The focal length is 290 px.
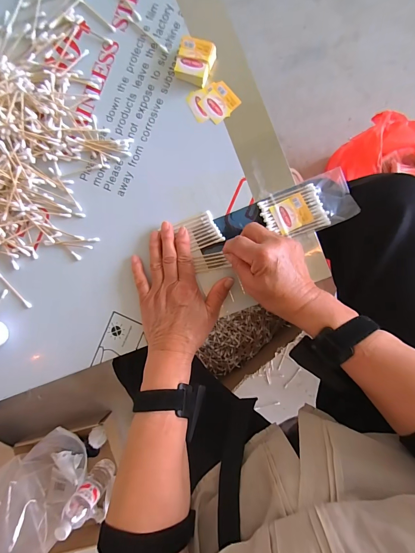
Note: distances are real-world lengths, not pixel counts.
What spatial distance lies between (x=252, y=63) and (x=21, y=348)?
2.942 ft

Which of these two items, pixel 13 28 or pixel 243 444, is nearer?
pixel 243 444

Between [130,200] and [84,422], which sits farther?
[84,422]

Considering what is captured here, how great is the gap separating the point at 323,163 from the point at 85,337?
74.7 centimetres

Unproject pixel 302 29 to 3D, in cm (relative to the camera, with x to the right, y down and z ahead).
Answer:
(26.6, -69.4, 81.9)

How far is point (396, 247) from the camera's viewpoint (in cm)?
32.5

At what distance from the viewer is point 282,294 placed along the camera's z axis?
0.311 meters

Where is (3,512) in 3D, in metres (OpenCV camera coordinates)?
(-0.538, 0.623, 0.769)

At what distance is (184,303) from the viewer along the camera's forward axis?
1.173 feet

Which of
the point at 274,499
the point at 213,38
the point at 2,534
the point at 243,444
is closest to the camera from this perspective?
the point at 274,499

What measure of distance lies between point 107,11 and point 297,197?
1.175ft

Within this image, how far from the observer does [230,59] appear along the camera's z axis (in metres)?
0.381

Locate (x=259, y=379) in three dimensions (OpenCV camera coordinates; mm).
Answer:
(148, 292, 826)

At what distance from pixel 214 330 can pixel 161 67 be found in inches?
23.14

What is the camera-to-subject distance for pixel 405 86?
0.795 metres

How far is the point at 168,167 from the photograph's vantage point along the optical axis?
0.396 metres

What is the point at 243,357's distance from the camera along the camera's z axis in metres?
0.778

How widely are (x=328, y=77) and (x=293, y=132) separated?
180 mm

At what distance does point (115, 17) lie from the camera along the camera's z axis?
392mm

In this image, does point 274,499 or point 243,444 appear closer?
point 274,499

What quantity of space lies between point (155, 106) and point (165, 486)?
445 mm

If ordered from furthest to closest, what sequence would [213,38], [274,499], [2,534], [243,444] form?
[2,534]
[213,38]
[243,444]
[274,499]

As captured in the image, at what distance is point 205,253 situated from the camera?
0.389 metres
